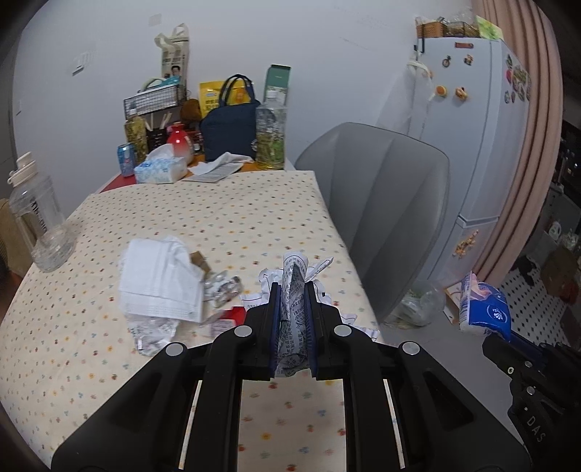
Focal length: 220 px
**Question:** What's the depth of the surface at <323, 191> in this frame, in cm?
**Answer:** Roughly 66.9cm from the viewpoint.

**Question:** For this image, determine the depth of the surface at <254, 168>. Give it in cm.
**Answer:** Approximately 64.4cm.

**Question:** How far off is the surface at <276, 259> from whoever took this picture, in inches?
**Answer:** 12.7in from the camera.

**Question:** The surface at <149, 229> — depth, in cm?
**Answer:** It's 36.1cm away.

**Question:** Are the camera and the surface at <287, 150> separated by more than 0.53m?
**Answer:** Yes.

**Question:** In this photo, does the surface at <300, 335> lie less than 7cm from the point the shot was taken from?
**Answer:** No.

